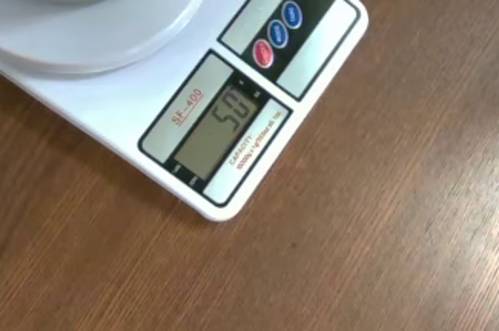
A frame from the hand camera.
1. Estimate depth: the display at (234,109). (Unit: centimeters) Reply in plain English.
The distance between the lens and the display at (234,109) is 26.5 centimeters.
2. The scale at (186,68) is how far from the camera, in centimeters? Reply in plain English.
The range from the camera to the scale at (186,68) is 26.3 centimeters.
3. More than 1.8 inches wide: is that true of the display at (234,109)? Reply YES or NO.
NO
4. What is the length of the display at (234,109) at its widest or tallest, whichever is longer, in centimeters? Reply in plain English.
At its longest, the display at (234,109) measures roughly 5.0 centimeters.
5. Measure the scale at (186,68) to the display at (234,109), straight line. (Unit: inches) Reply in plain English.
A straight line from the scale at (186,68) to the display at (234,109) would be 1.3 inches long.
